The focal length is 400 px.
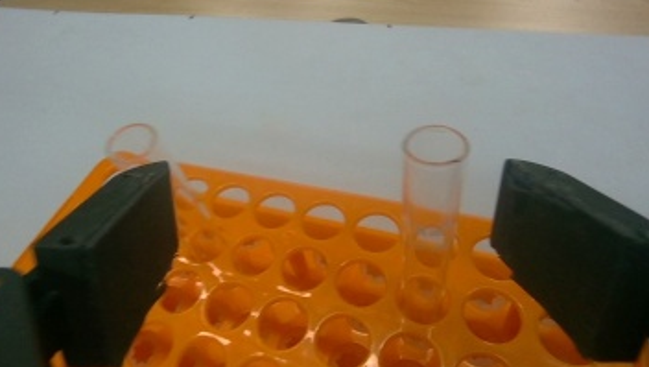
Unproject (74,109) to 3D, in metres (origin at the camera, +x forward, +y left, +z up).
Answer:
(0.331, 0.213, 0.063)

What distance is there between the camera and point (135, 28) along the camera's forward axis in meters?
0.40

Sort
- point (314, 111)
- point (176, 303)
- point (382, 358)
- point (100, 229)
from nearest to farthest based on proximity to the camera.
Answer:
point (100, 229) → point (382, 358) → point (176, 303) → point (314, 111)

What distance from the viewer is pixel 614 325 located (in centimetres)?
6.9

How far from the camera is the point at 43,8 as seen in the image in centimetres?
52.0

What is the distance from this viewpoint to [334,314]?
0.459ft

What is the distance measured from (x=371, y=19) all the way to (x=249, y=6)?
0.14 m

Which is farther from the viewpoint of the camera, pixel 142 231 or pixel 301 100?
pixel 301 100

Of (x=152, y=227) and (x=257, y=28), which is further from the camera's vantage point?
(x=257, y=28)

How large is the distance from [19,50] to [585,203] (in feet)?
1.73

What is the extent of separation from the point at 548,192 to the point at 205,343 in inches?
4.66

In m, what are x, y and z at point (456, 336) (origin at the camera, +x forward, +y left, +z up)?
(0.131, -0.043, -0.050)

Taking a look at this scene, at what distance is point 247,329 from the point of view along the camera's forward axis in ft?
0.46

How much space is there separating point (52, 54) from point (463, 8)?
40.9 cm

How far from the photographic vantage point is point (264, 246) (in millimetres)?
165

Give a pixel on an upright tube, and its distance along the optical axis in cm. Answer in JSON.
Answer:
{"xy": [430, 201], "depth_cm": 10.3}

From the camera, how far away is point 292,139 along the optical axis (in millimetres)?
269

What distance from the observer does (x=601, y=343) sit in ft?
0.23
